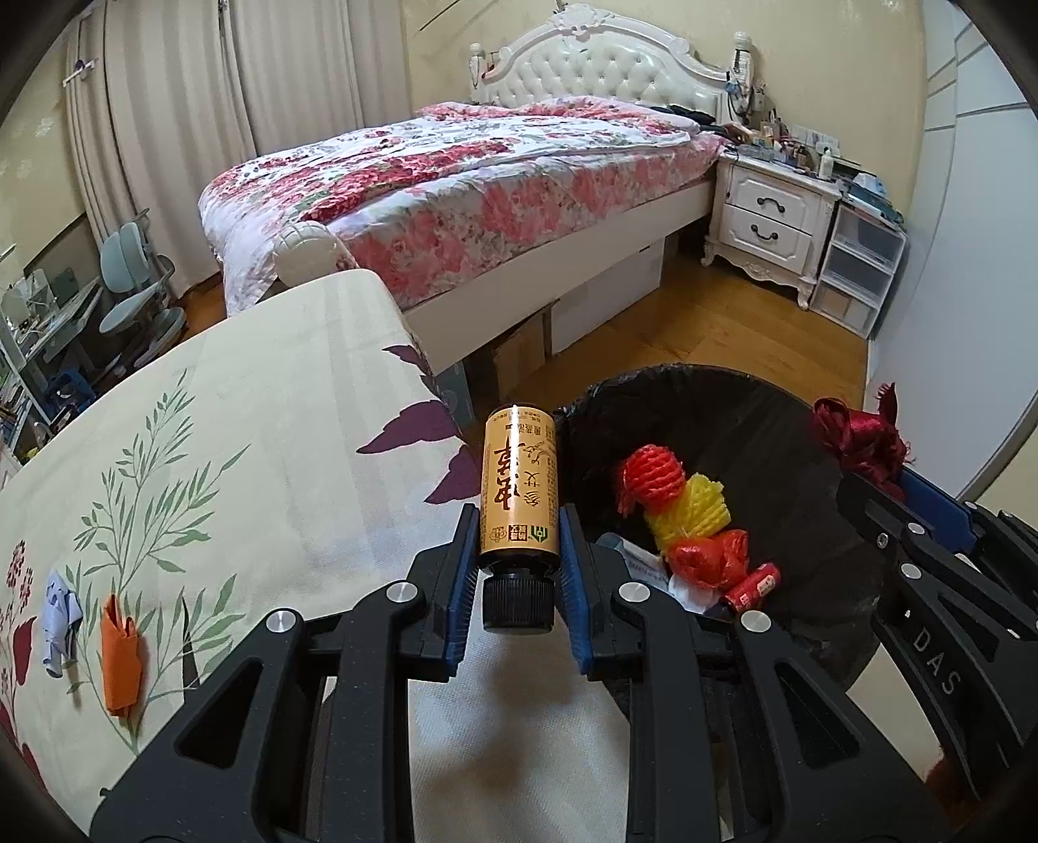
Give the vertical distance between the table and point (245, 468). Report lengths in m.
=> 0.000 m.
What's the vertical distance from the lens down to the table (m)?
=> 0.140 m.
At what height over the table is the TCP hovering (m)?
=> 0.021 m.
